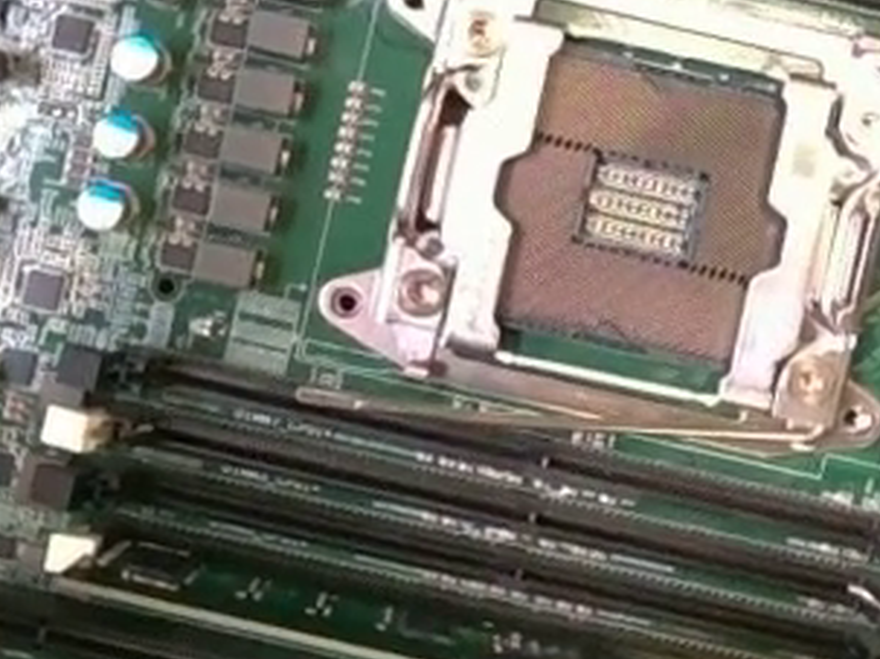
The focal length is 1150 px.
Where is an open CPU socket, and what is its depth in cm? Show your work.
Position in the image: (652, 201)
Endpoints: (406, 166), (873, 274)
Size in pixels = √((873 − 406)² + (274 − 166)²) = 479 px
Actual size ≈ 8.4 cm
Distance from the camera = focal length × actual size / size in pixels = 1150 × 8.4 / 479 = 20.2 cm
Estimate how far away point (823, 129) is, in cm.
20.1
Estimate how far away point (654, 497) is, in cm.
20.3
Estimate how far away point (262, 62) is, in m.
0.205
